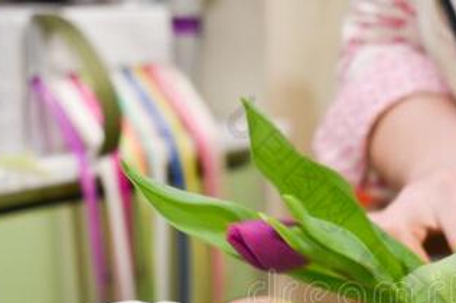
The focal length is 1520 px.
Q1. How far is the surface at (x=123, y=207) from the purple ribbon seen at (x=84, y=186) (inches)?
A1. 1.9 in.

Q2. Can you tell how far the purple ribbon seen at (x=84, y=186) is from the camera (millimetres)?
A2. 1421 mm.

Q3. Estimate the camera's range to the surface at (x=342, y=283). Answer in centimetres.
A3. 69.6 cm.

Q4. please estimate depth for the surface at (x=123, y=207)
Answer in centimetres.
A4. 145.6 cm.

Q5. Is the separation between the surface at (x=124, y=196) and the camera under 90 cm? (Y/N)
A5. N.

